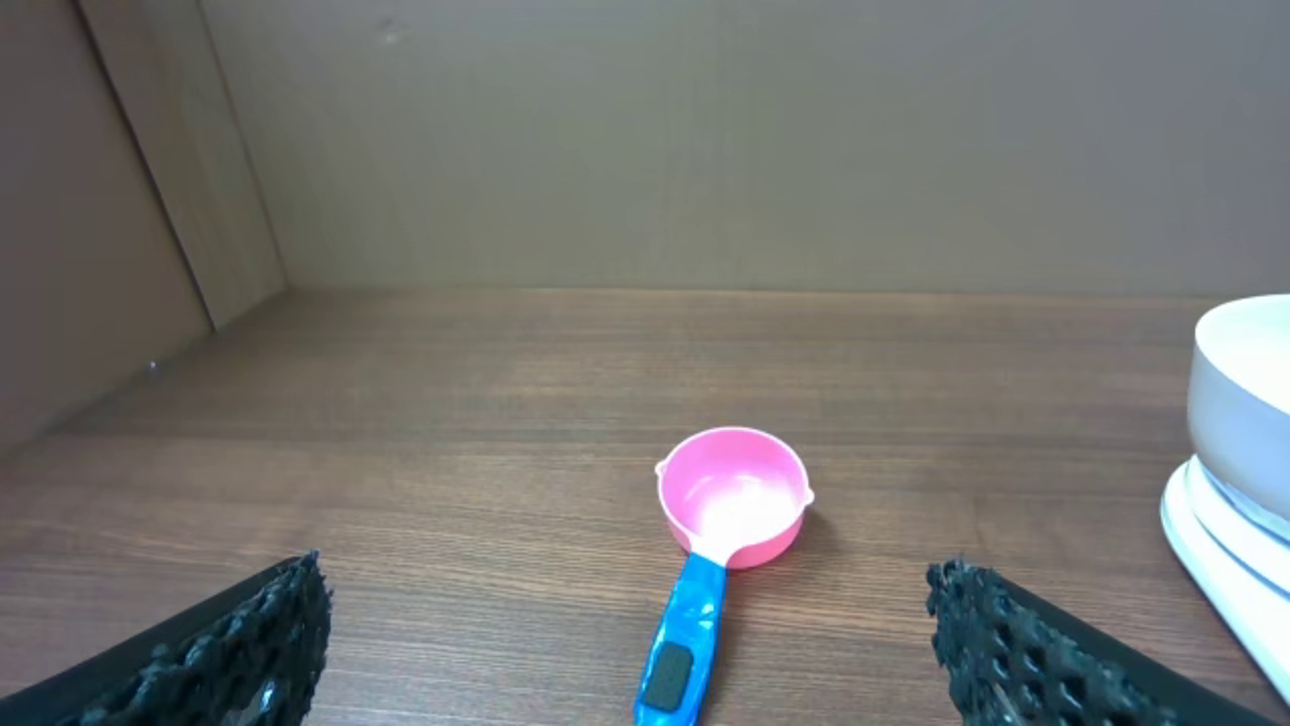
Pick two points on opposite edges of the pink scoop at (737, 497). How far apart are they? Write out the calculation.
Real size ≈ 7.5 cm
Opposite edges: (705, 432), (769, 560)
Apparent size = √((769 − 705)² + (560 − 432)²) = 143 px
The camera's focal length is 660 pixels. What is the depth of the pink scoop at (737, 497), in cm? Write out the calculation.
Distance from the camera = focal length × real size ÷ apparent size = 660 × 7.5 ÷ 143 = 34.6 cm
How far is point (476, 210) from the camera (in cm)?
62.4
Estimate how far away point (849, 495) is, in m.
0.363
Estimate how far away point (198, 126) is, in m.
0.580
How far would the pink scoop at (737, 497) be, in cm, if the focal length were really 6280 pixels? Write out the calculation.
Distance from the camera = focal length × real size ÷ apparent size = 6280 × 7.5 ÷ 143 = 329.4 cm
